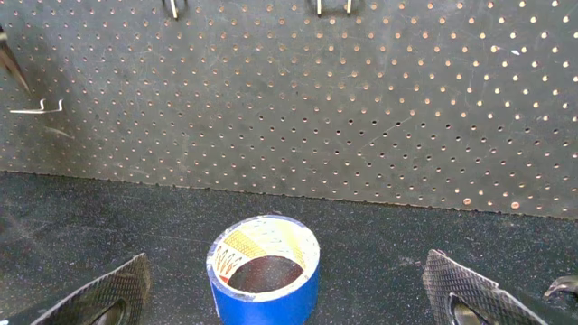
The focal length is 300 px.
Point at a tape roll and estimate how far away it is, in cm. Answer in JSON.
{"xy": [264, 253], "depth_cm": 28.6}
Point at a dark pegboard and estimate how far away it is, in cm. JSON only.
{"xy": [398, 103], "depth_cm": 31.2}
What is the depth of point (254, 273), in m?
0.279
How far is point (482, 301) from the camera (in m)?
0.071
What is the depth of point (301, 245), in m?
0.259
